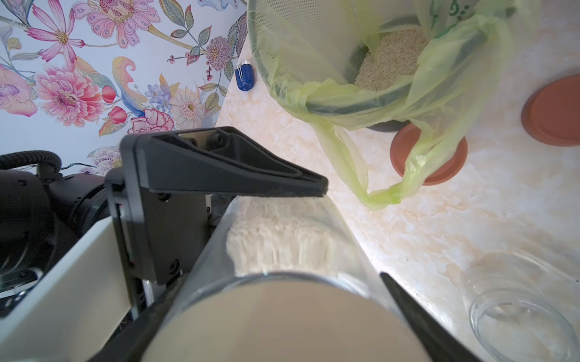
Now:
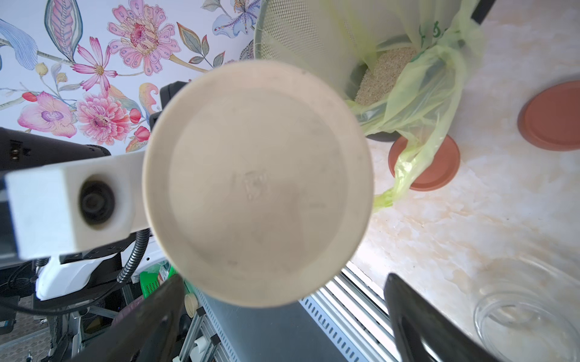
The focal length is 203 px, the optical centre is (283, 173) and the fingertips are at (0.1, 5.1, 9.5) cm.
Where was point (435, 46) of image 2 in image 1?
[474, 17]
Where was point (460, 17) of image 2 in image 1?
out of view
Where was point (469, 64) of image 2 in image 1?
[516, 38]
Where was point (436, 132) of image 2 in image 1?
[462, 122]
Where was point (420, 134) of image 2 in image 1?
[437, 124]
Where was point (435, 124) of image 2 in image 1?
[458, 113]
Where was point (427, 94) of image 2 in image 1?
[457, 76]
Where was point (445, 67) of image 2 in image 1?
[485, 42]
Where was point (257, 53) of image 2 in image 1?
[251, 22]
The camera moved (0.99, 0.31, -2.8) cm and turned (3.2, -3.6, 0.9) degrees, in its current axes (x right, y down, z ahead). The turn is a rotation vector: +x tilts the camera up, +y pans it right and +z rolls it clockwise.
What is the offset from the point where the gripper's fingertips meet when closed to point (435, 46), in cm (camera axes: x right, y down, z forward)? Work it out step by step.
Same point in image 1: (474, 17)
Lens distortion: small
Corrected for the turn = (474, 17) rotated by (-3.2, 3.6, -0.9) degrees = (488, 22)
Shift in x = 488 − 435 = 53 px
Pixels from centre = 488 − 283 = 205 px
Depth = (focal length × move right − pixels from centre × move ahead) / shift = (203 × 0.99 − 205 × (-2.8)) / 53 = (200.97 − (-574)) / 53 = 774.97 / 53 = 14.6 cm
Right of the camera ≈ 11.0 cm
Down from the camera ≈ -8.5 cm
From the fingertips = (right, down, depth) − fingertips = (11.0, -8.5, 14.6) − (0.1, 5.1, 9.5) = (10.9, -13.6, 5.1) cm
If I closed now, would that point be between the fingertips? no
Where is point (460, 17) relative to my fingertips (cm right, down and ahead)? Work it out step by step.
Same point in image 1: out of view, so can't triangulate
Depth by eye ≈ 13.3 cm
Right of the camera ≈ 11.7 cm
Down from the camera ≈ -9.6 cm
From the fingertips = (right, down, depth) − fingertips = (11.7, -9.6, 13.3) − (0.1, 5.1, 9.5) = (11.6, -14.7, 3.8) cm
If I closed now, would that point be between the fingertips? no
